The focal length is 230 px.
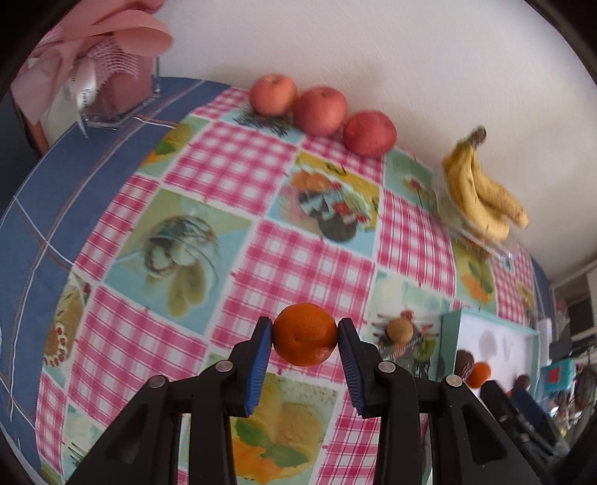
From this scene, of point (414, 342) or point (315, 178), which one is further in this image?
point (315, 178)

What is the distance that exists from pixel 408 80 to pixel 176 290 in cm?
40.8

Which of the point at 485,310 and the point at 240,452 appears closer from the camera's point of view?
the point at 240,452

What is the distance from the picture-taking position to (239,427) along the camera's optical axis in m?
0.142

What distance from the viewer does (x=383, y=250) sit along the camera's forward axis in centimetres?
23.6

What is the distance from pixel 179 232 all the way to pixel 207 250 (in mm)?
34

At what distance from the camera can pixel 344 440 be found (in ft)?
0.511

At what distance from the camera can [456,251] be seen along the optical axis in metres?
0.278

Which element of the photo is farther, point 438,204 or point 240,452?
point 438,204

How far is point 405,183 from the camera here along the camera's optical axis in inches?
12.05

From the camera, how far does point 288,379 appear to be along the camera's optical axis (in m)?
0.168

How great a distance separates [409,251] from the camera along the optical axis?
9.63 inches

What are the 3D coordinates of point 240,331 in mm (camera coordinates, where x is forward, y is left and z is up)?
(174, 50, -55)

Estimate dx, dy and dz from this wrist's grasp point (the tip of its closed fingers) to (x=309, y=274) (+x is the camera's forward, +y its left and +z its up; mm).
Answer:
(77, -7, 24)

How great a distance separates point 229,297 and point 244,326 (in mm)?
27

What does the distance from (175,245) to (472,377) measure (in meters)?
0.341

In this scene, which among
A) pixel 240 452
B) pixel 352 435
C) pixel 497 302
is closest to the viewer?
pixel 240 452

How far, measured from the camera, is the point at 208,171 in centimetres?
21.8

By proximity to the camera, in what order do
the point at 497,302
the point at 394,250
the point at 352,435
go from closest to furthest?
1. the point at 352,435
2. the point at 394,250
3. the point at 497,302

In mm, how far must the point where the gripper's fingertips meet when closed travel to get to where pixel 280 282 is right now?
72

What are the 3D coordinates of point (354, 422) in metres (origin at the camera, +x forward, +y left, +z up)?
(0.165, -0.047, -0.142)

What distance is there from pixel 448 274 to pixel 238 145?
305mm

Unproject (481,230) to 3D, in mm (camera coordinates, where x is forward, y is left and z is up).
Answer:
(236, -239, 43)

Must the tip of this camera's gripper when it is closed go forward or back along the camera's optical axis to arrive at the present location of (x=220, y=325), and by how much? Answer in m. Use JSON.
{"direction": "forward", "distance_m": 0.040}

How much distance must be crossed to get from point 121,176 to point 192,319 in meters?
0.194

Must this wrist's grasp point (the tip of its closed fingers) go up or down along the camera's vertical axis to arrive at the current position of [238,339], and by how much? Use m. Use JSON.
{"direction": "down", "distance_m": 0.026}

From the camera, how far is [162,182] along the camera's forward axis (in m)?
0.202
